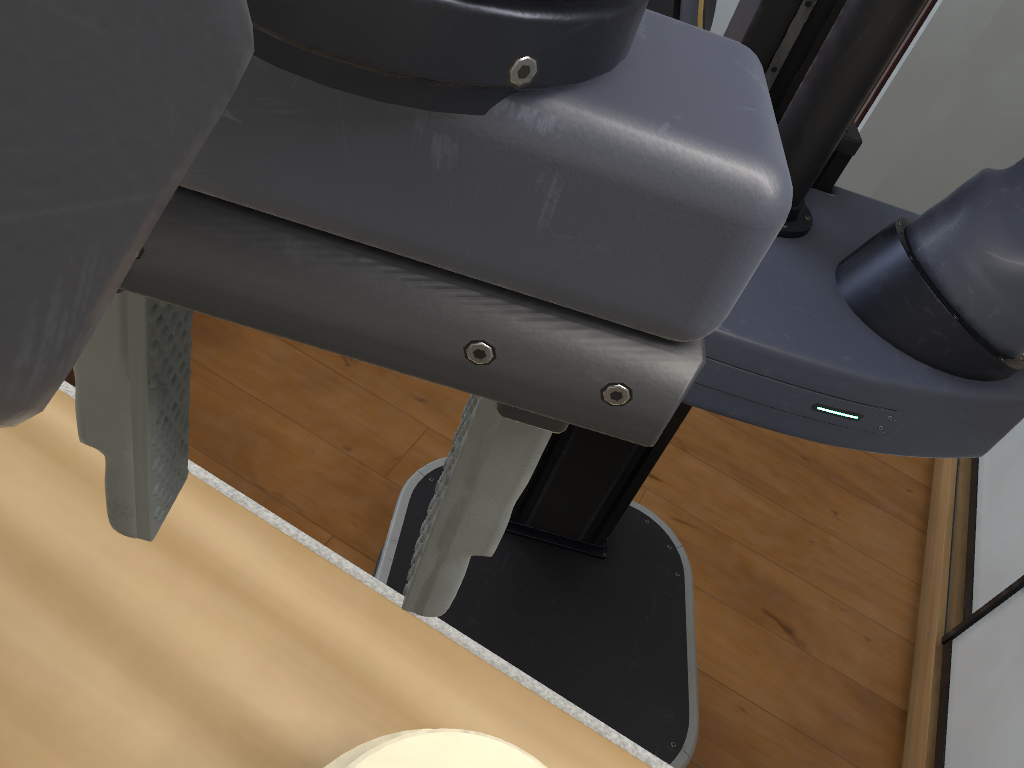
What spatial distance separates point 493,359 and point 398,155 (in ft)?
0.109

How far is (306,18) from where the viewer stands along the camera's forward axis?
8.1 centimetres

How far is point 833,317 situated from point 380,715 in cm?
46.8

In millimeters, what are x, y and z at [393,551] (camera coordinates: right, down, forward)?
(-168, 238, 1174)

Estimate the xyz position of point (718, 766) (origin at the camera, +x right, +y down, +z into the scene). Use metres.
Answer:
(0.339, 0.628, 1.359)

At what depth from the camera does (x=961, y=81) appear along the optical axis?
1.869 m

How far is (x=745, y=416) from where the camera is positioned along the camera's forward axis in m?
0.655

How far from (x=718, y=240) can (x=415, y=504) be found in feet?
3.837

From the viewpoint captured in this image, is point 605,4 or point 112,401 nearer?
point 605,4

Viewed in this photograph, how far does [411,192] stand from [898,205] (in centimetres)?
224.2

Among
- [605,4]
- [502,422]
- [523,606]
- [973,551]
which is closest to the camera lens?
[605,4]

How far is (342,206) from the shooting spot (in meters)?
0.104

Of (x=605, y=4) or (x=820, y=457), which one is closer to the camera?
(x=605, y=4)

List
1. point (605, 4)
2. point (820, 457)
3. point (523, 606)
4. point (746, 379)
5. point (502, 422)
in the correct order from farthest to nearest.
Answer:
point (820, 457) > point (523, 606) > point (746, 379) > point (502, 422) > point (605, 4)

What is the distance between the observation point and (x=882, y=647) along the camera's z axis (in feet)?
5.351

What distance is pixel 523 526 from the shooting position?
1248 millimetres

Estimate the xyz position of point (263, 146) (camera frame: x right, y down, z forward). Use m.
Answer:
(-0.030, -0.029, 0.099)

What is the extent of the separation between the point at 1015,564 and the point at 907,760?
0.427 meters

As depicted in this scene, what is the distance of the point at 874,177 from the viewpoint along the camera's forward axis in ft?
6.764

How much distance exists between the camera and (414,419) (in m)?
1.699

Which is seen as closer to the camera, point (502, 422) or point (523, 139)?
point (523, 139)

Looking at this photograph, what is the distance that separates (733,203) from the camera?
0.319 feet

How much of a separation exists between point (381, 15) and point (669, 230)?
0.041 meters
